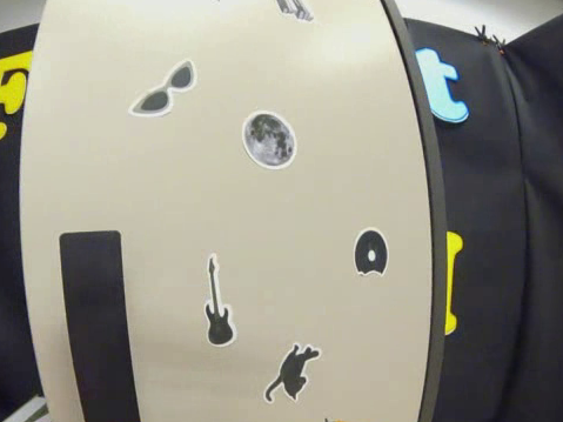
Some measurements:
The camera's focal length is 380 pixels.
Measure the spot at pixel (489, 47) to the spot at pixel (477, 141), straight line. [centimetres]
Around 46.1 cm
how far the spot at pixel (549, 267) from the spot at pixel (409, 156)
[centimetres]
Around 89.6 cm
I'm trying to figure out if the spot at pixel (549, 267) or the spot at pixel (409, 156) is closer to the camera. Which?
The spot at pixel (409, 156)
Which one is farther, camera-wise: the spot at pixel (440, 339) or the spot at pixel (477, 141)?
The spot at pixel (477, 141)
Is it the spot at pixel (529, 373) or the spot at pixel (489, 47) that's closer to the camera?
The spot at pixel (529, 373)
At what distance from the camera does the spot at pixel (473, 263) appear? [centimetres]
Around 99.8 cm
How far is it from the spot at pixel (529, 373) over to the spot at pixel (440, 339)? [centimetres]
Around 90.9 cm
